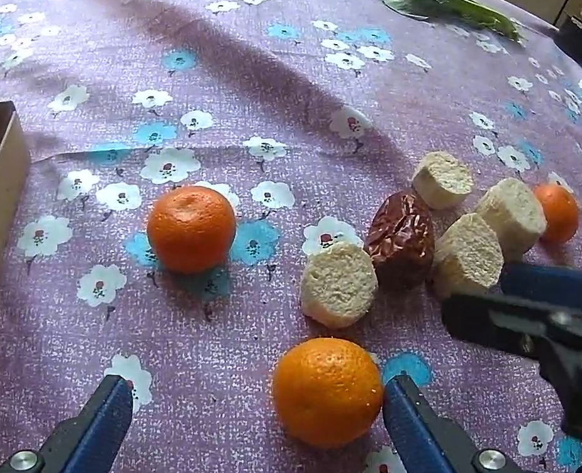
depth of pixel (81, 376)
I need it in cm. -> approximately 12.0 cm
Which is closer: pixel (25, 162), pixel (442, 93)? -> pixel (25, 162)
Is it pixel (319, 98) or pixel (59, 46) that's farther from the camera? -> pixel (59, 46)
